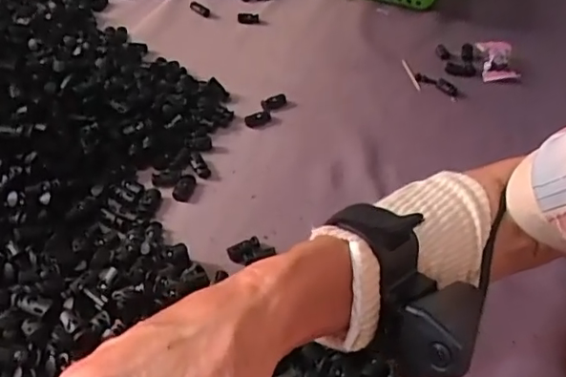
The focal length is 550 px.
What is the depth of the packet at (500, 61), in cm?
68.6
